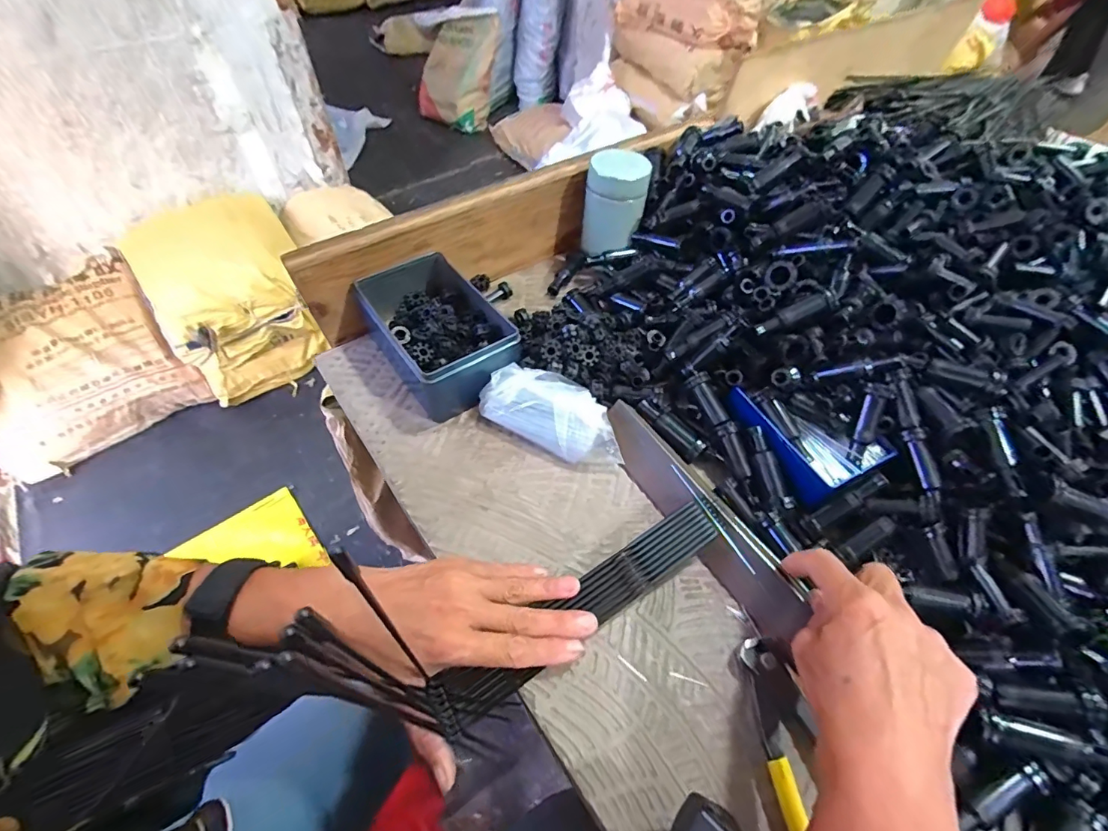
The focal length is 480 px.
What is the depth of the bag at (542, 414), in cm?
41.0
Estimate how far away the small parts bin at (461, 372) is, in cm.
45.3
